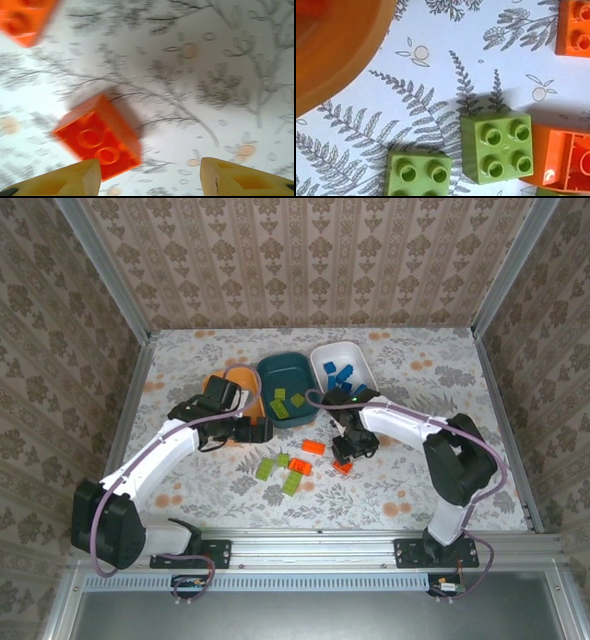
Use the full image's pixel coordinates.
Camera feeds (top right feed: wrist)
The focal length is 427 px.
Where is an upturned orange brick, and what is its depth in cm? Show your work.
Position in the image: (584, 160)
Edges: (570, 192), (579, 132)
Size in the image = √((579 − 570)² + (192 − 132)²) = 61 px
Physical size ≈ 3.2 cm
Distance = focal length × physical size ÷ size in the image = 427 × 3.2 ÷ 61 = 22.4 cm
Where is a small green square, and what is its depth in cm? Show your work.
Position in the image: (496, 146)
Edges: (462, 149), (532, 146)
Size in the image = √((532 − 462)² + (149 − 146)²) = 70 px
Physical size ≈ 3.6 cm
Distance = focal length × physical size ÷ size in the image = 427 × 3.6 ÷ 70 = 22.0 cm
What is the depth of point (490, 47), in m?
0.23
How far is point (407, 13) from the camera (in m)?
0.22
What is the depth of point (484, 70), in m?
0.23
